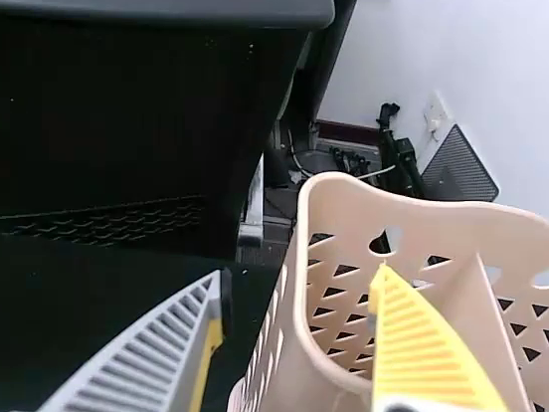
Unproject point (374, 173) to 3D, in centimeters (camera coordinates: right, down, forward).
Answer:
(34.3, -11.1, 157.1)

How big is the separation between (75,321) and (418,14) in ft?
4.920

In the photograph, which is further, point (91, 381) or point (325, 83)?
point (325, 83)

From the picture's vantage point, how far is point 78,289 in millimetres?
262

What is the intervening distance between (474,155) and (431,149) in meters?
0.225

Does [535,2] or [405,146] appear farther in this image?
[405,146]

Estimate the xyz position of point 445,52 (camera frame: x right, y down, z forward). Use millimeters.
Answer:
(530, -478, 1436)

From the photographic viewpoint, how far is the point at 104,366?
88 millimetres

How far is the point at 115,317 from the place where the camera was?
0.256 meters

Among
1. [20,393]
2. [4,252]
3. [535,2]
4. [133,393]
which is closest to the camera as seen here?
[133,393]

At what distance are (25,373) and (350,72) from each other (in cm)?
157.4

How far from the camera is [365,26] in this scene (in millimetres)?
1520

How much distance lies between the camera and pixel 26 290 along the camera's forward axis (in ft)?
0.831

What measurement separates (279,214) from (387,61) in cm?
66.9

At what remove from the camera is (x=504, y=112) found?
1173 millimetres

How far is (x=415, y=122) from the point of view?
1581 millimetres

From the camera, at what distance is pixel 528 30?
1113 mm
